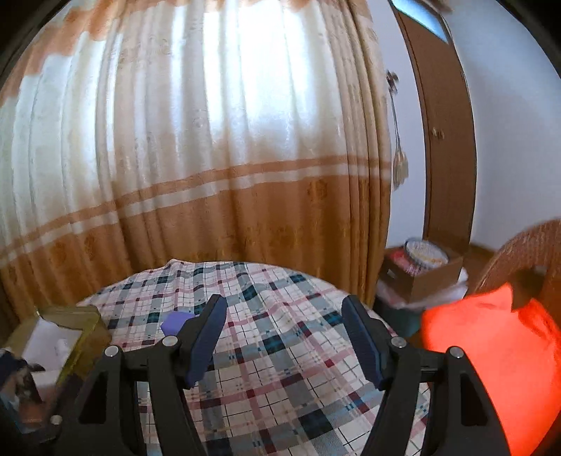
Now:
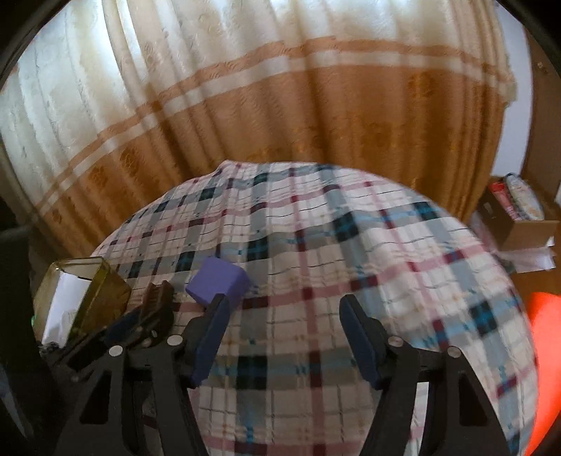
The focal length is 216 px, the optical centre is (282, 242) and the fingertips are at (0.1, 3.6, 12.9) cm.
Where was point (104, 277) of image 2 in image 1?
[94, 325]
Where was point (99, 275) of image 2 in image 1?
[89, 323]
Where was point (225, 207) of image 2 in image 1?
[177, 287]
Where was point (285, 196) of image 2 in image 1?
[215, 281]
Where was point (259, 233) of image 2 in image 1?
[200, 301]
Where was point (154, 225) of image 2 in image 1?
[124, 297]
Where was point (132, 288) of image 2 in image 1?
[113, 334]
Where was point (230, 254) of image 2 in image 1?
[184, 312]
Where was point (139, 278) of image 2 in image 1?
[118, 328]
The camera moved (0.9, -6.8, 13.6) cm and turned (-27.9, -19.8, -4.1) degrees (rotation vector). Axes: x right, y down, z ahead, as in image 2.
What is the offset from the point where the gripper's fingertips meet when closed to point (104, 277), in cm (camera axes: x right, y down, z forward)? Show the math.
In image 1: (94, 325)
Lens distortion: too large to triangulate
Estimated depth: about 15.9 cm
Right of the camera: about -17.9 cm
Down from the camera: about 3.6 cm
From the fingertips = (right, down, depth) - fingertips = (-17.9, 3.6, 15.9) - (0.1, 3.6, 12.9) = (-18.0, 0.0, 3.0) cm
Between the fingers? no
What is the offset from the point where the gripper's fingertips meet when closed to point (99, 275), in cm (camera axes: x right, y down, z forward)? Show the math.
In image 1: (89, 323)
Lens distortion: too large to triangulate
Estimated depth: about 15.3 cm
Right of the camera: about -18.0 cm
Down from the camera: about 3.3 cm
From the fingertips = (right, down, depth) - fingertips = (-18.0, 3.3, 15.3) - (0.1, 3.6, 12.9) = (-18.1, -0.3, 2.4) cm
Between the fingers? no
